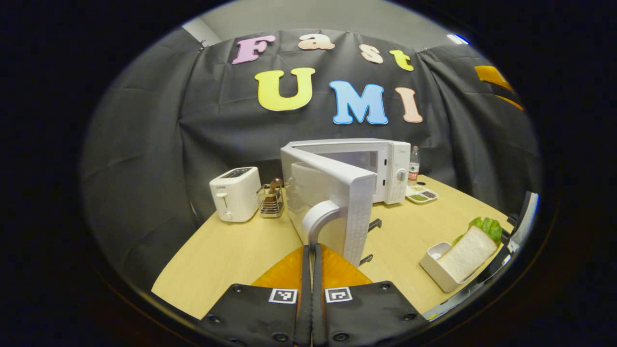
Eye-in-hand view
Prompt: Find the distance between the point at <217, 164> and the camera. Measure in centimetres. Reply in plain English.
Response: Somewhere near 75.6 cm.

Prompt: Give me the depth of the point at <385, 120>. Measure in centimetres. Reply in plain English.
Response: 83.0 cm, roughly.

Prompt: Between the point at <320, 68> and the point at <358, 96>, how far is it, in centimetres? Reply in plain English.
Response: Close to 31.2 cm.

